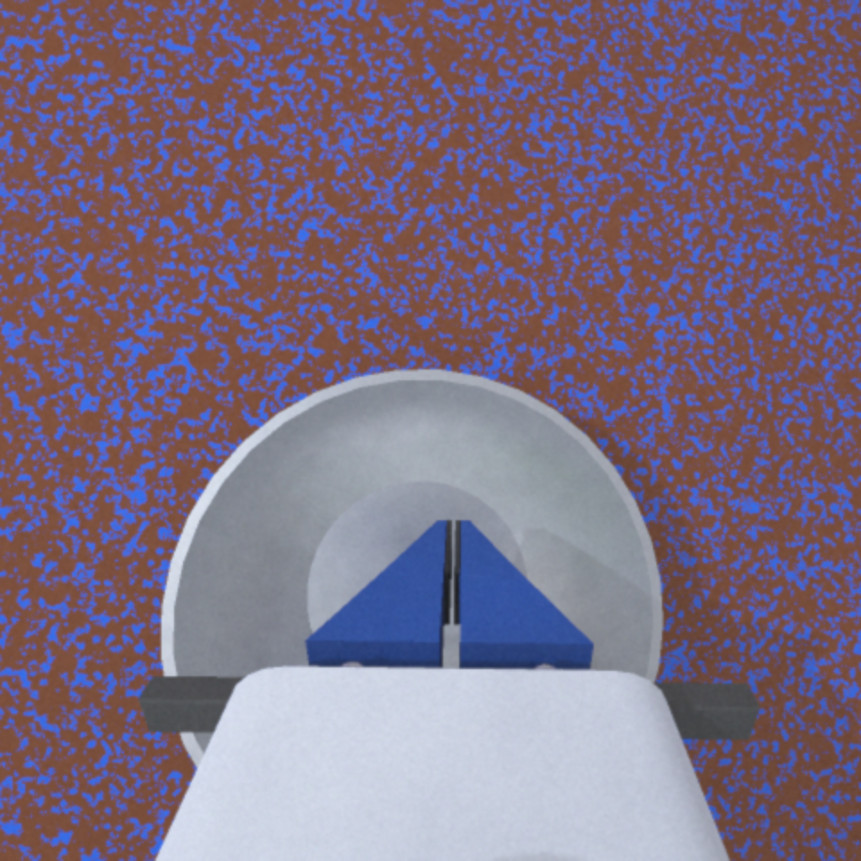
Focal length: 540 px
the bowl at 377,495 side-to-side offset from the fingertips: Left: 2.6 centimeters
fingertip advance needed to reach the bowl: 3.5 centimeters
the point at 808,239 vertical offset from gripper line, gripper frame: Up: 7.1 centimeters
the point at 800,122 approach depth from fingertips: 13.1 centimeters
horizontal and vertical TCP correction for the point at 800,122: Right: 14.0 centimeters and up: 11.5 centimeters
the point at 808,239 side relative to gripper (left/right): Right
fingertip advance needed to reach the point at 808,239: 10.6 centimeters
